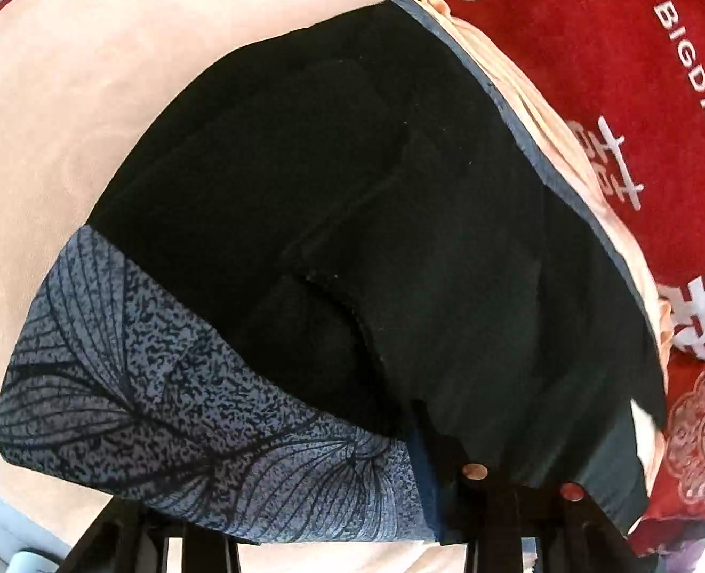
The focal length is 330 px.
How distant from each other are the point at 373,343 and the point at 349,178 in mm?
69

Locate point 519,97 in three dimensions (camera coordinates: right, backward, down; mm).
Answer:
(168, -269, -198)

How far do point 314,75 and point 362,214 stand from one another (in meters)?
0.073

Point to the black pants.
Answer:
[377, 225]

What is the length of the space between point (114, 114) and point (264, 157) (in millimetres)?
78

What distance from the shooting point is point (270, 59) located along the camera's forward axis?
0.125m

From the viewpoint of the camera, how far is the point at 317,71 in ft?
0.435

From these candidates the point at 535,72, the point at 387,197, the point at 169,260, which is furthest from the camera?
the point at 535,72

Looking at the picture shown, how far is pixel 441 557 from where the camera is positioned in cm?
16.7

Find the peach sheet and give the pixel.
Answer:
(57, 145)

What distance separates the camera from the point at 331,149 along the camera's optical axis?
0.132m

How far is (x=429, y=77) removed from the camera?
0.548ft

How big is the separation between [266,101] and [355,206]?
0.060 meters

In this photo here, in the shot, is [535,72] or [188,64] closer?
[188,64]

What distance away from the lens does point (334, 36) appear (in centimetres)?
14.5

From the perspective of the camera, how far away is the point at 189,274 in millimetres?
102

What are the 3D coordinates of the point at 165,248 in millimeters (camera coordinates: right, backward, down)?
(-63, -100, -14)

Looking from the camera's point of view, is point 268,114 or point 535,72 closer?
point 268,114

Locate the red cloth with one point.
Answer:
[617, 65]

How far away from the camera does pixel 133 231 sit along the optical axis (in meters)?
0.094
